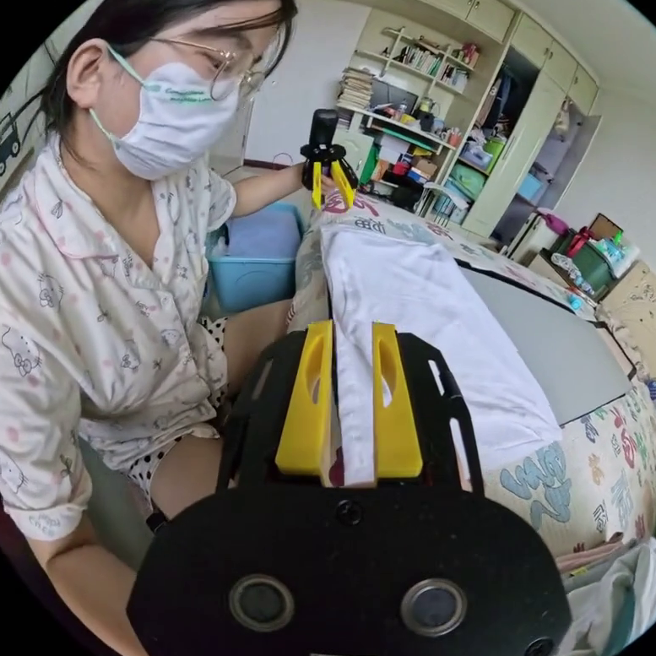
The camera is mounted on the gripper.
**When you look at this photo, can you tell me which of the two, the surface at (264, 123) or the surface at (555, 387), is positioned farther away from the camera that took it?**
the surface at (264, 123)

**i need the depth for the surface at (500, 197)**
2.79 m

**Camera distance of the surface at (470, 281)?**
0.69 m

**What's the depth of the surface at (260, 127) in this frame?**
3.14 m

